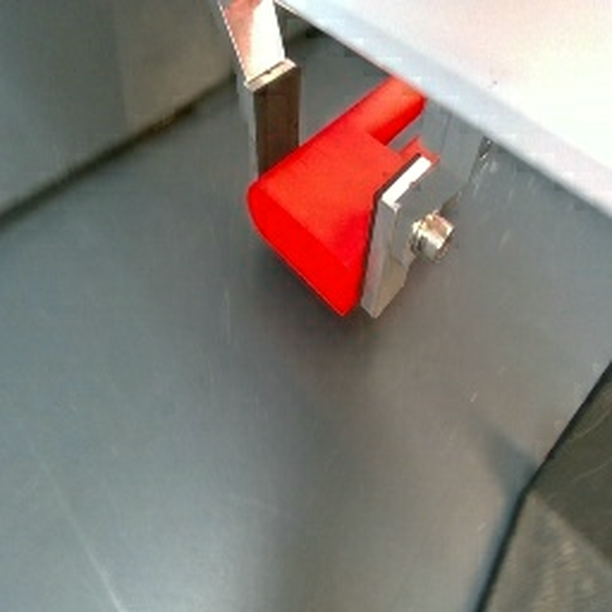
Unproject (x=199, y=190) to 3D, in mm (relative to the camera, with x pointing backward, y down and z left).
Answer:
(-184, -44, 49)

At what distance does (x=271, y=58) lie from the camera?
139 millimetres

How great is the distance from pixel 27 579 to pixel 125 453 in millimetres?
34

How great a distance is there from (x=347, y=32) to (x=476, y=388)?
0.107m

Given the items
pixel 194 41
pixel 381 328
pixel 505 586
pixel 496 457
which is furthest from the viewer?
pixel 194 41

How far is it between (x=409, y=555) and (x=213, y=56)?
208mm

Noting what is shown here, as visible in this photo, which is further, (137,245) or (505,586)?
(137,245)

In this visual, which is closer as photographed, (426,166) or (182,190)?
(426,166)

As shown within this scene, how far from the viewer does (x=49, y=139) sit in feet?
0.550

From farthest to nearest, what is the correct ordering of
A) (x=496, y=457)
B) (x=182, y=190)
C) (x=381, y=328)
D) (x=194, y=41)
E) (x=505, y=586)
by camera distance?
(x=194, y=41) > (x=182, y=190) > (x=381, y=328) > (x=496, y=457) > (x=505, y=586)

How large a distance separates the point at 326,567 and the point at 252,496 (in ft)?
0.091

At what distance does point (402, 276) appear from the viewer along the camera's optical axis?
133mm

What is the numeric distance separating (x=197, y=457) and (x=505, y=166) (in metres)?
0.195

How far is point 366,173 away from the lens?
0.153 metres

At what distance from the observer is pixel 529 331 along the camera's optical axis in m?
0.155

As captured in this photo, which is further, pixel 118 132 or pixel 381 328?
pixel 118 132

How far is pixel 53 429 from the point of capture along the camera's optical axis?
4.94 inches

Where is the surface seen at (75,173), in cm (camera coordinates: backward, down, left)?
(-17.7, -4.9, 10.7)

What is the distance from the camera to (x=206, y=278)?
159 mm

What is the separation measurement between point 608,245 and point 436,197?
0.133m

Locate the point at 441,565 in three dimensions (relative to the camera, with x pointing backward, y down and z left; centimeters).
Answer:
(-11.3, 5.9, -4.3)

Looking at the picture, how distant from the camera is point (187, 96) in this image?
0.669 ft

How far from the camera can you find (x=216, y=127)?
0.208 m
